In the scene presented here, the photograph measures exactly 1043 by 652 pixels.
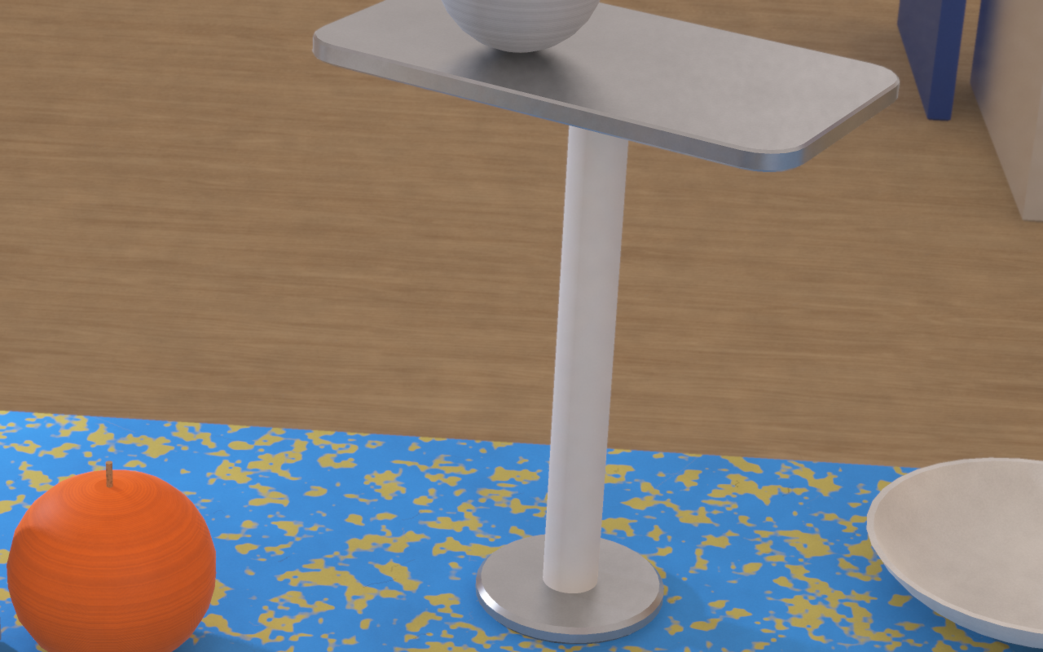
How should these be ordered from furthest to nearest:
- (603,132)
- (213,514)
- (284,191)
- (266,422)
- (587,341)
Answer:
(284,191) → (266,422) → (213,514) → (587,341) → (603,132)

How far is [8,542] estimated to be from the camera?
3.246 ft

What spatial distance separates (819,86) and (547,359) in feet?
6.45

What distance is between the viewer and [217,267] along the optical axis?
9.864 feet

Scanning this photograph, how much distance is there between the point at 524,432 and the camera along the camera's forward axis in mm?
2638

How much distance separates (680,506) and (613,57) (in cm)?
25.3

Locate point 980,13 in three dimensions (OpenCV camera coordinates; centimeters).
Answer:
(72.9, -49.6, 372.8)

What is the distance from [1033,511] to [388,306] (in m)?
1.94

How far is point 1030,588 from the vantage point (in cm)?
98.6

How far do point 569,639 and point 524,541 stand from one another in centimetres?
7.0

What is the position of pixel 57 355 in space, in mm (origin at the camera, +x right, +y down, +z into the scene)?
(-545, 35, 2758)

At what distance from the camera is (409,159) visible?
11.095 feet

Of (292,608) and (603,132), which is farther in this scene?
(292,608)

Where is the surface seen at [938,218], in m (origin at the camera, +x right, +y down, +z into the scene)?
(0.581, -0.151, 3.272)

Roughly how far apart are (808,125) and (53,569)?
32.1cm

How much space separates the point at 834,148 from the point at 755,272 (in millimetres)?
498

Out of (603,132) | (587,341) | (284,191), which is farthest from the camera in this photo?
(284,191)

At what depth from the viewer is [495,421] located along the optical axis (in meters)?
2.66

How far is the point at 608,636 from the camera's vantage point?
938mm

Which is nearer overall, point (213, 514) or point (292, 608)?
point (292, 608)

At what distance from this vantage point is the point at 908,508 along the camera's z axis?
3.324 feet

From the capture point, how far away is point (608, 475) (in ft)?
3.50
